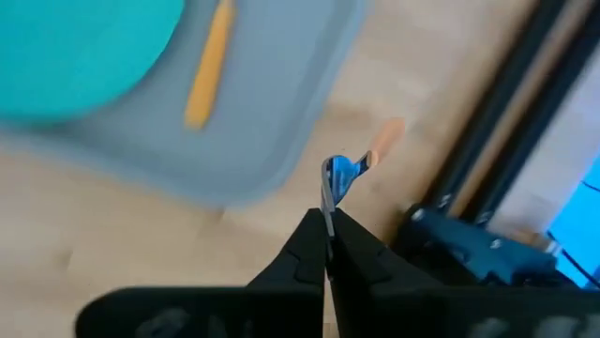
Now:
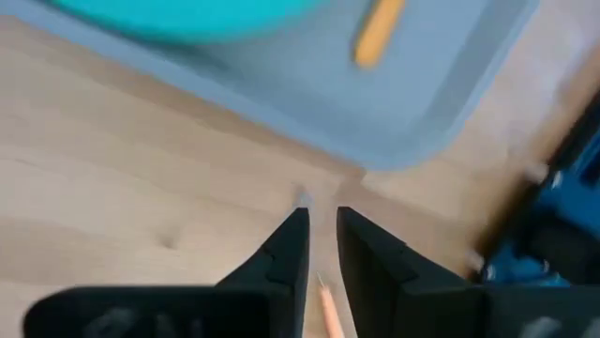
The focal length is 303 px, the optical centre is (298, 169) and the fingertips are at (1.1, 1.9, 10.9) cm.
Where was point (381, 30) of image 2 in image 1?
[202, 99]
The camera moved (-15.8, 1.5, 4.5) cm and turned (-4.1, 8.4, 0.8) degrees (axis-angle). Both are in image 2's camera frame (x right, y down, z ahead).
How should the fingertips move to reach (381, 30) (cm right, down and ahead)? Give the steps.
In image 1: (202, 99)
Lens distortion: small
Without the rotation = (202, 99) rotated by (4.1, -8.4, -0.8) degrees = (147, 72)
Parallax in x = 147 - 381 = -234 px
Pixels from centre = 147 - 298 = -151 px
Depth = (focal length × move right - pixels from centre × move ahead) / parallax = (303 × (-15.8) - (-151) × 4.5) / (-234) = (-4787.4 - (-679.5)) / (-234) = -4107.9 / (-234) = 17.6 cm
Right of the camera = (x - centre x) × depth / focal length = (381 - 298) × 17.6 / 303 = 4.8 cm
Down from the camera = (y - centre y) × depth / focal length = (30 - 169) × 17.6 / 303 = -8.1 cm
From the fingertips = (right, down, depth) - fingertips = (4.8, -8.1, 17.6) - (1.1, 1.9, 10.9) = (3.7, -10.0, 6.7) cm
Is that point where the fingertips would close? no
